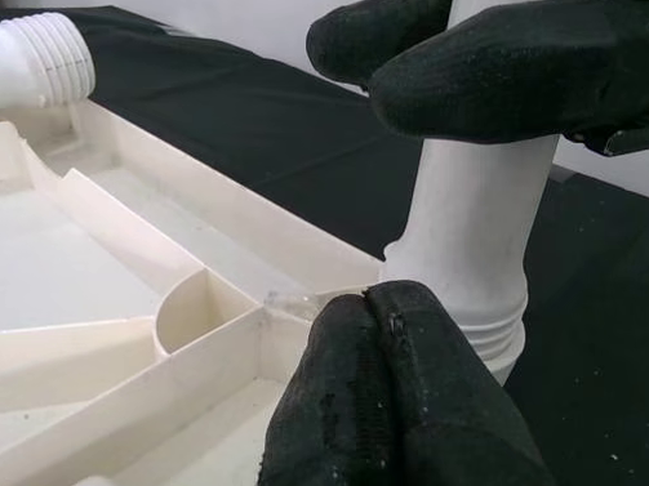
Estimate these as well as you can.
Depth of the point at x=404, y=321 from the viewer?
around 7.5 cm
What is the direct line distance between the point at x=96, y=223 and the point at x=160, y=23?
around 55.2 cm
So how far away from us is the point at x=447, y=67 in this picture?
around 9.6 cm
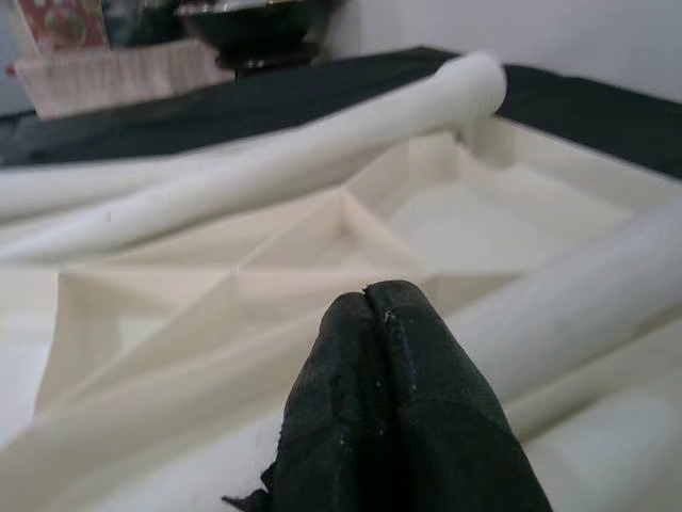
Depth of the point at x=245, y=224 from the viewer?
around 27.1 cm
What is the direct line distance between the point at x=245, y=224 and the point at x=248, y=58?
around 79.8 cm
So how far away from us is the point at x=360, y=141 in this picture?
around 30.7 cm
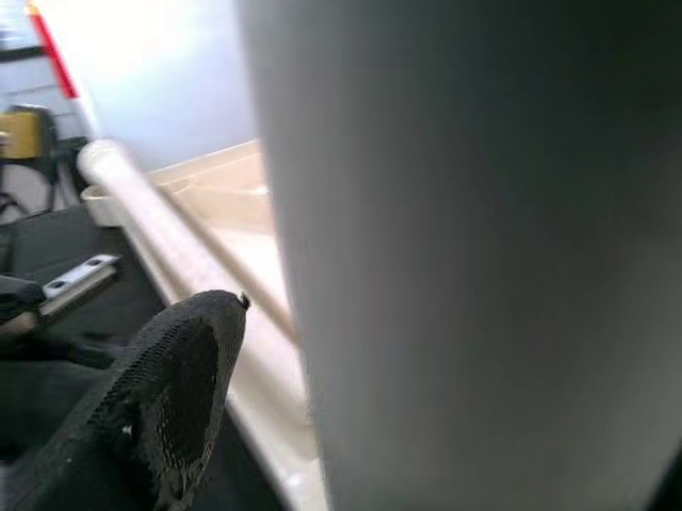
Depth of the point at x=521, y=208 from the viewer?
around 6.2 cm
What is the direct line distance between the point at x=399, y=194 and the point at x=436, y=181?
around 0.6 cm
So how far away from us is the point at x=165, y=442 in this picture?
around 6.5 cm
